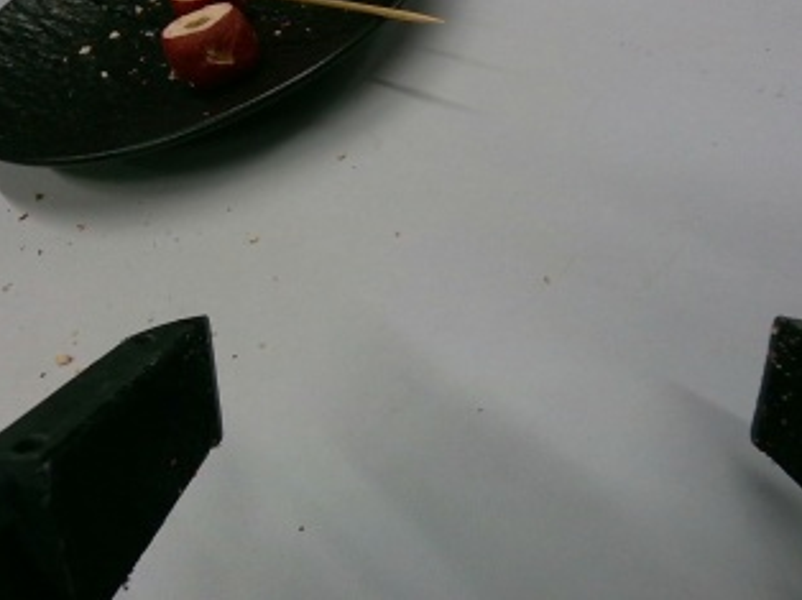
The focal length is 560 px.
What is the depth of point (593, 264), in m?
0.134
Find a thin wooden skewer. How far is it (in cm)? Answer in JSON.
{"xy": [409, 16], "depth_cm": 18.3}
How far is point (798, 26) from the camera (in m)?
0.167
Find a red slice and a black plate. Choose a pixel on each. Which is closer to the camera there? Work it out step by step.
Red slice: at (210, 39), depth ≈ 18.2 cm
Black plate: at (57, 103), depth ≈ 21.3 cm
Comparison: 18.2 < 21.3
Answer: red slice
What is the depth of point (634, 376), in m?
0.116
